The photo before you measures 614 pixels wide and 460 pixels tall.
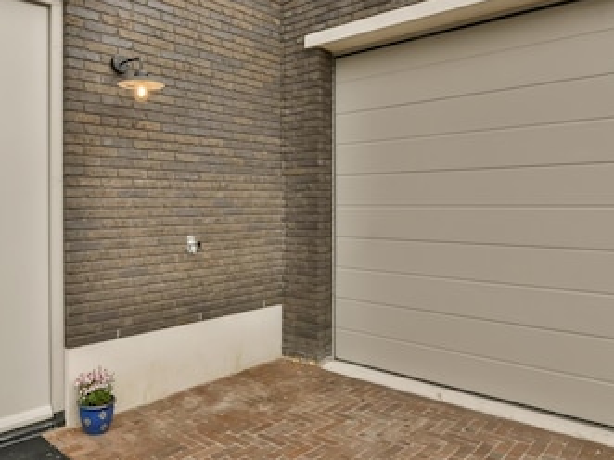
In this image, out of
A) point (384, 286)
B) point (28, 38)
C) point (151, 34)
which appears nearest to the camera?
point (28, 38)

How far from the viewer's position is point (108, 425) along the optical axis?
3625mm

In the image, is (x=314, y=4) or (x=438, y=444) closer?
(x=438, y=444)

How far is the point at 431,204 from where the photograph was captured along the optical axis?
4736 millimetres

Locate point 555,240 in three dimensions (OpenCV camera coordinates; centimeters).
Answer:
(177, 6, 421)

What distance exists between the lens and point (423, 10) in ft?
14.4

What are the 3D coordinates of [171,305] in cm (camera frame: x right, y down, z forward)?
(-116, 63, 435)

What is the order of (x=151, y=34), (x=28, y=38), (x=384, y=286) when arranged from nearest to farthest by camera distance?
(x=28, y=38), (x=151, y=34), (x=384, y=286)

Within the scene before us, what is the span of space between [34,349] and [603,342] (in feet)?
13.0

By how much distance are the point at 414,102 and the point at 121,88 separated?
2.51 meters

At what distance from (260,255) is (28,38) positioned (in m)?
2.83

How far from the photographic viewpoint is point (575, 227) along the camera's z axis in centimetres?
413

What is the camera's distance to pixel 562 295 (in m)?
4.19

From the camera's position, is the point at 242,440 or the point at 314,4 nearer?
the point at 242,440

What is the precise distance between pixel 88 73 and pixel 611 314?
13.3 feet

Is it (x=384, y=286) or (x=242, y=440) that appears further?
(x=384, y=286)

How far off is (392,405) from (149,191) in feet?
8.41

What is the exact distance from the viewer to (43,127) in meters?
3.45

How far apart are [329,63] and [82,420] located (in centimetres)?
384

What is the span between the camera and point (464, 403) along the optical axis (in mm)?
4476

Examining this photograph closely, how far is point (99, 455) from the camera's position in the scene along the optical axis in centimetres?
326

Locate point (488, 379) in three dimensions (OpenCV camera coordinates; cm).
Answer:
(139, 117, 453)

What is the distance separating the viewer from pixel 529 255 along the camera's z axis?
4.31 m
